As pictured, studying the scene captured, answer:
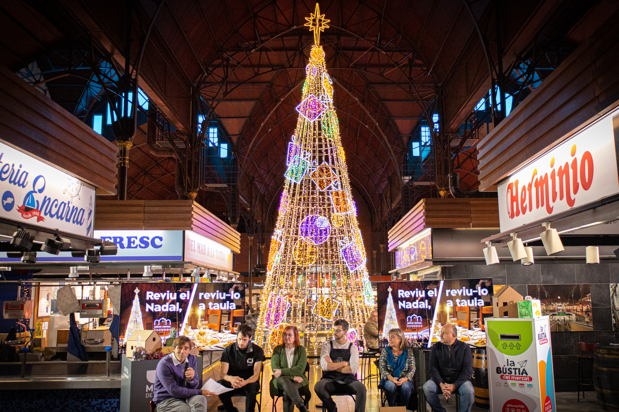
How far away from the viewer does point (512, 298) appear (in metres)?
7.79

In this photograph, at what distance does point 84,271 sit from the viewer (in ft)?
38.9

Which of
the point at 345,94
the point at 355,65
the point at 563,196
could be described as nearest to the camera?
the point at 563,196

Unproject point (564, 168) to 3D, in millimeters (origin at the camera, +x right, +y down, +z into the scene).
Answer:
(2536, -376, 4573)

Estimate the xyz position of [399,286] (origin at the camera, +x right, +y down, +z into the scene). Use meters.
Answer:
(1.61, 1.44, 8.22)

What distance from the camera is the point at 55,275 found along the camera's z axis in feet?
50.1

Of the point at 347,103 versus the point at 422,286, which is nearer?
the point at 422,286

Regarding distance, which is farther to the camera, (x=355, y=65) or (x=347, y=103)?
(x=347, y=103)

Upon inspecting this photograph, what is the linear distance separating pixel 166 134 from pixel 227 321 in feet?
27.8

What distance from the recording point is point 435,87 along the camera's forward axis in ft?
45.0

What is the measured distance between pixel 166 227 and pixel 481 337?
7023mm

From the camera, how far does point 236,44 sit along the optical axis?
1458 centimetres

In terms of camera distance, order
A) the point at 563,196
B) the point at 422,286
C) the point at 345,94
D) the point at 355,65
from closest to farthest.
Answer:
the point at 563,196 < the point at 422,286 < the point at 355,65 < the point at 345,94

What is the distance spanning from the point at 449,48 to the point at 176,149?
872 centimetres

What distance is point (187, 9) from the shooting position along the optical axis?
11.5 metres

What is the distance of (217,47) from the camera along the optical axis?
14.0 metres

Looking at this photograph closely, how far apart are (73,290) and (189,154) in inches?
241

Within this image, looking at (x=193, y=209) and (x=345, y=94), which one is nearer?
(x=193, y=209)

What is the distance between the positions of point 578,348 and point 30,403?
907 cm

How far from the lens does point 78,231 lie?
5799mm

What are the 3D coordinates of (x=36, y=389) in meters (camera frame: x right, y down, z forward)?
(-3.70, 2.49, 6.26)

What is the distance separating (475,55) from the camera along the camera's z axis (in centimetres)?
1097

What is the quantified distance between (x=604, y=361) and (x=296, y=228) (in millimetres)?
5547
